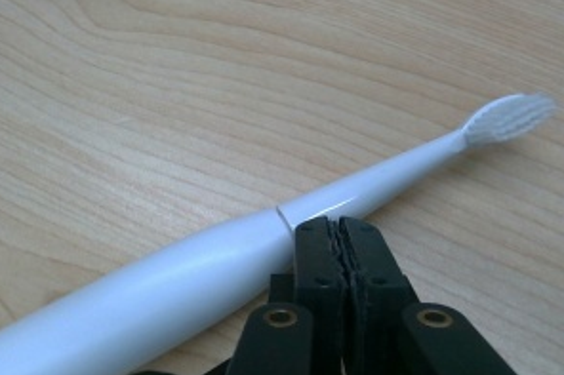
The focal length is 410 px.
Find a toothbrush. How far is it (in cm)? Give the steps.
Position in the image: (181, 273)
Endpoints: (201, 233), (240, 308)
Apparent span = sqrt((240 - 201)^2 + (308 - 233)^2) = 85 px
True span ≈ 1.9 cm
Distance from the camera = focal length * true span / apparent span = 410 * 1.9 / 85 = 9.2 cm
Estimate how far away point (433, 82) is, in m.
0.140
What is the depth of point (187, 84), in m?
0.147
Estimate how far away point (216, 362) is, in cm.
11.2
